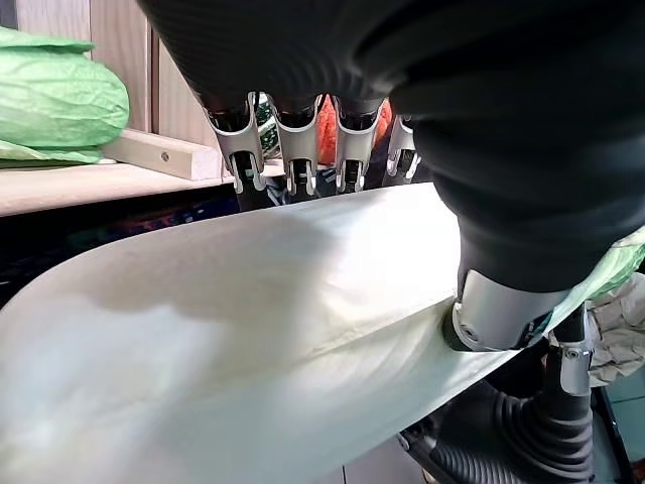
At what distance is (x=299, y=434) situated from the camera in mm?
86

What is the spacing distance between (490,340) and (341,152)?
10.4 centimetres

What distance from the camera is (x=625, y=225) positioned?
0.052 m

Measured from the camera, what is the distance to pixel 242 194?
0.148 metres

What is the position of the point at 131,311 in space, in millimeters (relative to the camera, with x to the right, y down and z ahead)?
(-57, 14, 91)

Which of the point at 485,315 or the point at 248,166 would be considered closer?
the point at 485,315

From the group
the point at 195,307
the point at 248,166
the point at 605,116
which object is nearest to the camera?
the point at 605,116

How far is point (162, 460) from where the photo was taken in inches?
3.00

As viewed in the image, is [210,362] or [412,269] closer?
[210,362]

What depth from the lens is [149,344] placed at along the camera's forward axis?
86 millimetres

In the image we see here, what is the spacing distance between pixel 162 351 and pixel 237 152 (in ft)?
0.268

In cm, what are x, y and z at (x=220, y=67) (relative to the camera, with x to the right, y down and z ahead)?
(-2.5, -4.5, 7.2)

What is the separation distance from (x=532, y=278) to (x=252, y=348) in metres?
0.070

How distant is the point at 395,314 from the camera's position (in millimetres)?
97

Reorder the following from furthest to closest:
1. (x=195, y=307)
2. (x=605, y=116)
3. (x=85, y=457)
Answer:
1. (x=195, y=307)
2. (x=85, y=457)
3. (x=605, y=116)

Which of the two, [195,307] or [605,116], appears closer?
[605,116]

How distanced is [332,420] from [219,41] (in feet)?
0.315

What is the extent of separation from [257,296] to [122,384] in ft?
0.132

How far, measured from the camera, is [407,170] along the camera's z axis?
14.8 cm

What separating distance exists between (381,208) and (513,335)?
6.0 centimetres

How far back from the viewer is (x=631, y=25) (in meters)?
0.035

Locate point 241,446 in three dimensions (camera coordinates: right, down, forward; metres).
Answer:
(-0.023, 0.048, 0.083)

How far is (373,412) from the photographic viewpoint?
96 millimetres
